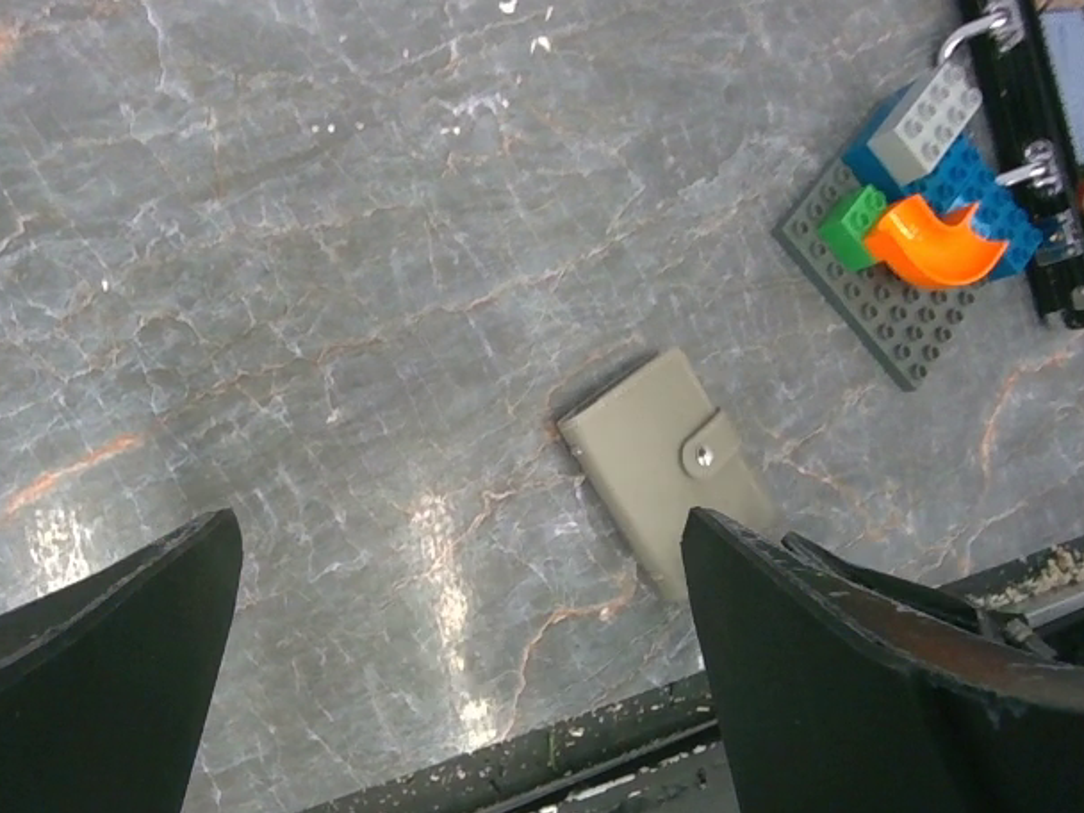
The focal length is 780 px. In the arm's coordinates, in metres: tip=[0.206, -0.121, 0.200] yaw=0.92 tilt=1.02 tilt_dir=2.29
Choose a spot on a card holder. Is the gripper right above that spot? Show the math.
Card holder: pixel (655, 441)
Going straight down, the gripper lands at: (320, 521)
Gap right in the image ≈ 0.159 m
Gap up in the image ≈ 0.039 m
Image right, in the arm's axes = (cos(yaw), sin(yaw)) = (cos(0.92), sin(0.92)) = (0.606, 0.796)
Image up, in the arm's axes = (-sin(yaw), cos(yaw)) = (-0.796, 0.606)
Move = gap right × image right + gap up × image up = 0.159 × (0.606, 0.796) + 0.039 × (-0.796, 0.606) = (0.065, 0.150) m
Goal = tip + move = (0.206, -0.121) + (0.065, 0.150) = (0.271, 0.029) m
Distance to move = √(0.065² + 0.150²) = 0.163 m
Lined up (within 0.02 m)? 0.163 ≥ 0.02, so no
